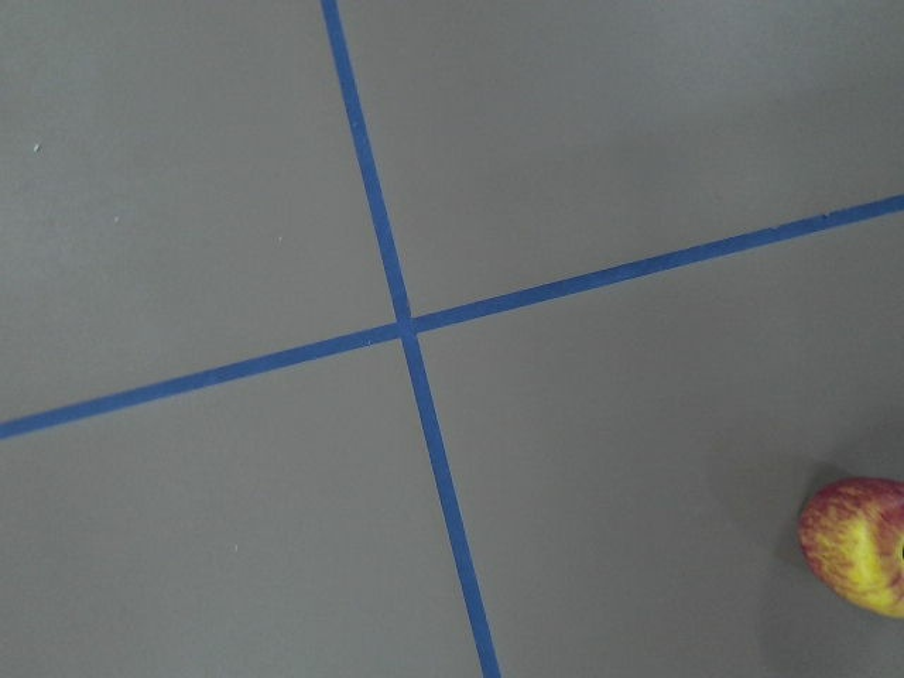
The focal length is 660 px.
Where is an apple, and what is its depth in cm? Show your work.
Pixel: (852, 523)
Endpoints: (851, 478), (851, 602)
Span in the image = 602 - 478 = 124 px
Physical span ≈ 6.6 cm
Depth = focal length * physical span / span in the image = 660 * 6.6 / 124 = 35.1 cm
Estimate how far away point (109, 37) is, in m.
0.418
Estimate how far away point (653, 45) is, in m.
0.411
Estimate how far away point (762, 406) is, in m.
0.395
